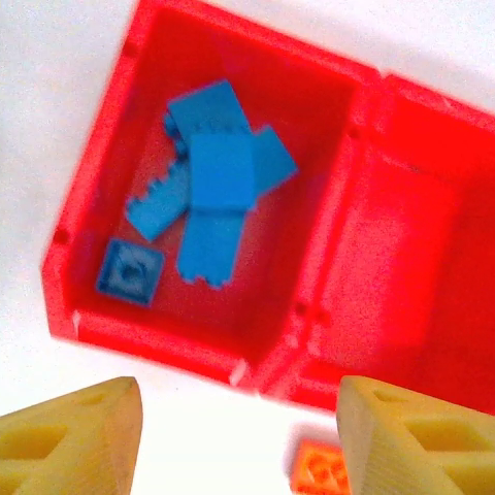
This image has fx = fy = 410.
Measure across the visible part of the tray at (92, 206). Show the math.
True size ≈ 17.8 cm
Edge pixels: (288, 400), (380, 73)
Size in the image = √((380 − 288)² + (400 − 73)²) = 340 px
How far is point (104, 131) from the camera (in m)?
0.179
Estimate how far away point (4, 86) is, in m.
0.248
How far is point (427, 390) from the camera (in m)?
0.258
